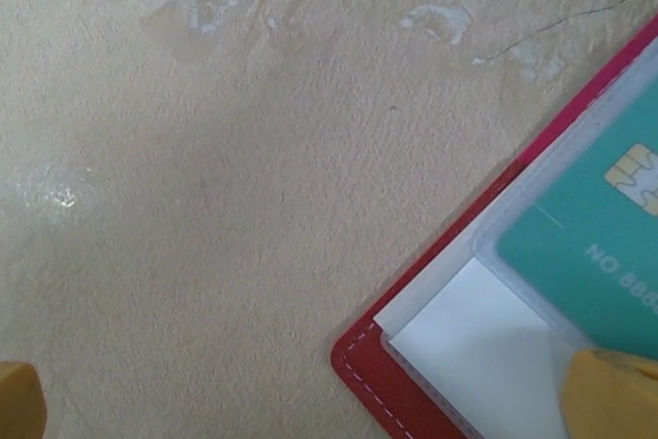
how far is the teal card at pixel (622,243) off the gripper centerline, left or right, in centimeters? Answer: right 5.8
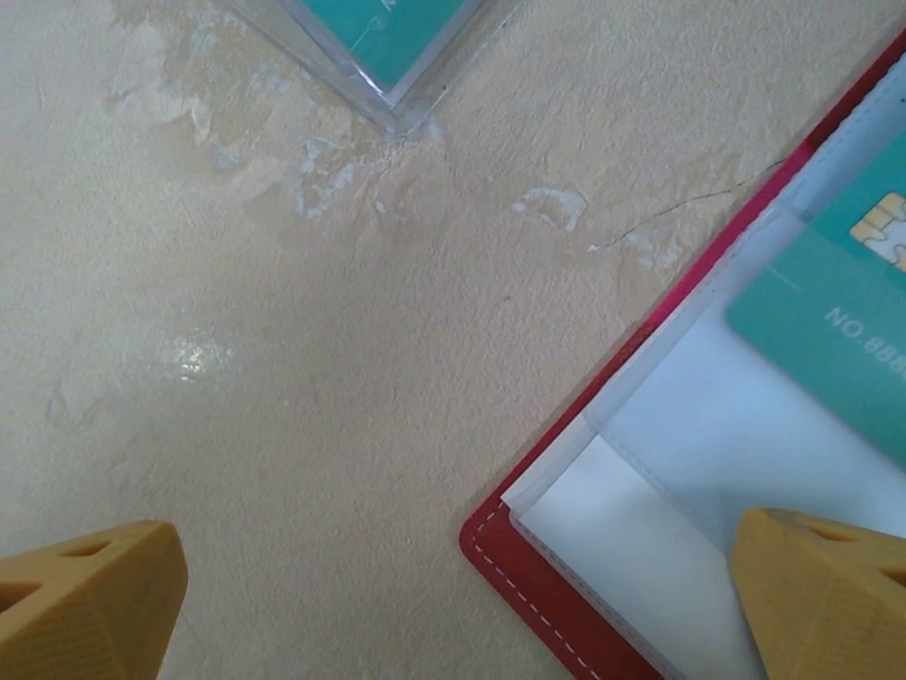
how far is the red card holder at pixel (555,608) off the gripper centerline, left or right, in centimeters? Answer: right 2.0
